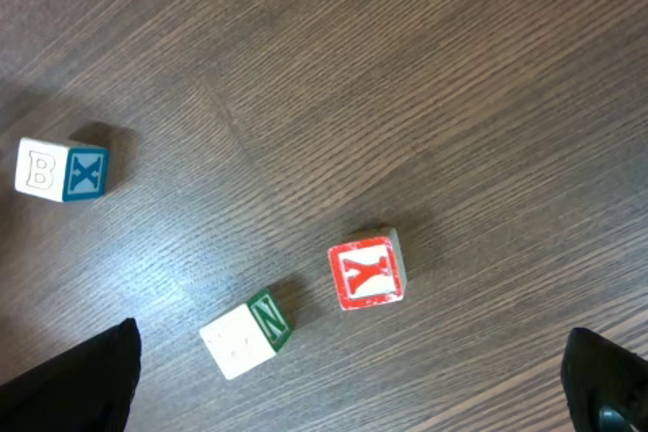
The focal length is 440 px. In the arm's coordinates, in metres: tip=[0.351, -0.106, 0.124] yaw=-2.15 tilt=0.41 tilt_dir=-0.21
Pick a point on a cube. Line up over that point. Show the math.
Cube: at (60, 167)
Going straight down, the gripper lands at: (387, 254)
Offset right in the picture: about -0.171 m
Offset up in the picture: about 0.038 m
Picture right, in the arm's axes = (cos(yaw), sin(yaw)) = (cos(-2.15), sin(-2.15)) = (-0.547, -0.837)
Picture up, in the arm's axes = (-sin(yaw), cos(yaw)) = (0.837, -0.547)
Move = offset right * picture right + offset up * picture up = -0.171 * (-0.547, -0.837) + 0.038 * (0.837, -0.547) = (0.125, 0.122) m
Goal = tip + move = (0.351, -0.106) + (0.125, 0.122) = (0.476, 0.016) m
Length of the move = sqrt(0.125^2 + 0.122^2) = 0.175 m
Lined up to begin with (within 0.02 m)? 0.175 >= 0.02, so no
